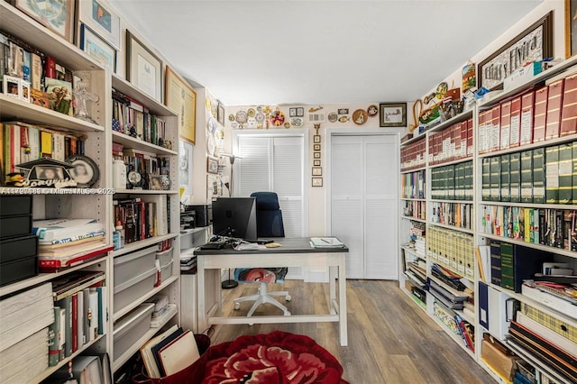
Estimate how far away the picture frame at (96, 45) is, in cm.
165.7
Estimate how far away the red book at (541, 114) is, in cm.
147.7
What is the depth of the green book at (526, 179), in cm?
156.0
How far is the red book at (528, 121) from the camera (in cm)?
156.1
